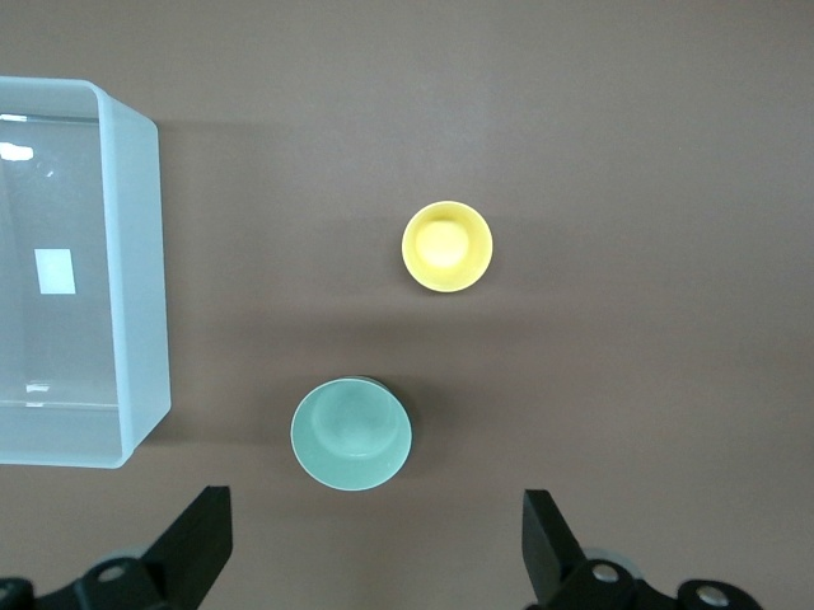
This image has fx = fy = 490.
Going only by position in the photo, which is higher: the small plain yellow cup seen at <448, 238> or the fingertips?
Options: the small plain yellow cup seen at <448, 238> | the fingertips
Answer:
the small plain yellow cup seen at <448, 238>
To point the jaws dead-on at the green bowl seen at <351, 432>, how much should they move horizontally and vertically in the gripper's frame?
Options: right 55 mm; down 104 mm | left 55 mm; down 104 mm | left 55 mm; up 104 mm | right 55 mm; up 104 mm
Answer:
left 55 mm; down 104 mm
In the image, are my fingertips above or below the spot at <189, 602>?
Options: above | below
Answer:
above
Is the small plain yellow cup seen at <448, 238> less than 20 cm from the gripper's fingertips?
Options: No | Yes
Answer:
No
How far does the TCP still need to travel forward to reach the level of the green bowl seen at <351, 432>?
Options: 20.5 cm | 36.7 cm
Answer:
36.7 cm
